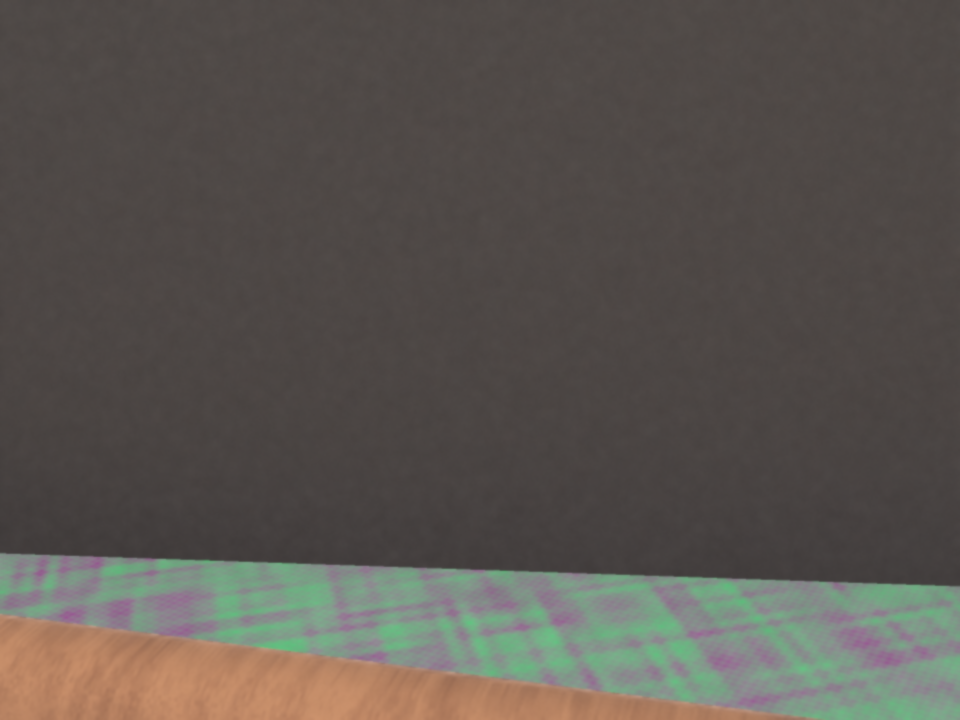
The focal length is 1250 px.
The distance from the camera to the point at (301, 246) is 256 mm.
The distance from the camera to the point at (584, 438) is 261 mm.
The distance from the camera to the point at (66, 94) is 253 mm.
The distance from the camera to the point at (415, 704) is 180 mm.
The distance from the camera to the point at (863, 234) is 240 mm.
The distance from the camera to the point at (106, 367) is 270 mm.
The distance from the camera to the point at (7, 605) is 264 mm.
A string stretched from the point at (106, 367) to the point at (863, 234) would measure 160 mm.
